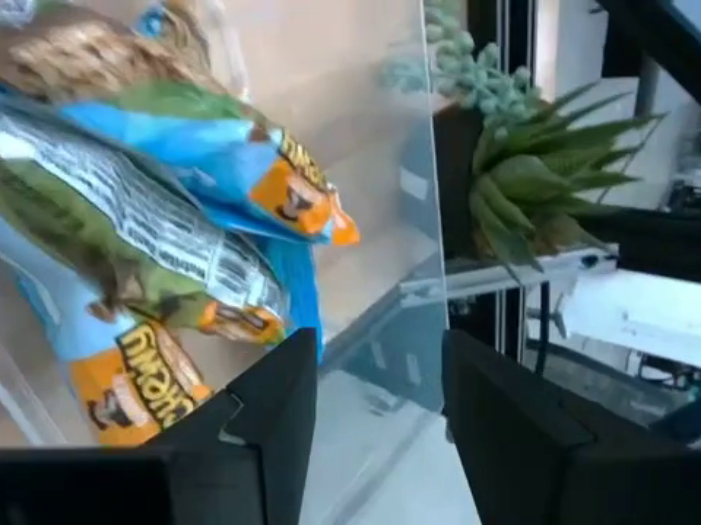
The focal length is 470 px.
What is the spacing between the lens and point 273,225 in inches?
5.86

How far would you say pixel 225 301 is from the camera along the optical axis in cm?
14.0

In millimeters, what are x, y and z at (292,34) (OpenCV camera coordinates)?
(-25, -100, 207)

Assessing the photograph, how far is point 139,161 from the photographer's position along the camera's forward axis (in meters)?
0.124

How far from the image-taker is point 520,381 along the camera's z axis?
0.257ft

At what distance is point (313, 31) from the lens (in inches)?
8.49

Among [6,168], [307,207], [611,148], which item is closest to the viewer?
[6,168]

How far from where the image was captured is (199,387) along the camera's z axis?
0.452 ft

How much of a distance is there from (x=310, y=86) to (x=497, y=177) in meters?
0.099

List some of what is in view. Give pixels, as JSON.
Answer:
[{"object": "clear bin", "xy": [384, 218]}]

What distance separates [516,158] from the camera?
0.747 feet

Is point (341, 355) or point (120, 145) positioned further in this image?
point (341, 355)

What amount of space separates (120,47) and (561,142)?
7.65 inches

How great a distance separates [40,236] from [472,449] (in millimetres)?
106

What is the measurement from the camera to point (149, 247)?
0.403 ft

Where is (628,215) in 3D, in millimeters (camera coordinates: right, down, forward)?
(183, -31, 314)

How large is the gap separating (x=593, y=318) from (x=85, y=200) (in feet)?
13.446

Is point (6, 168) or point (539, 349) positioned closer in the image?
point (6, 168)
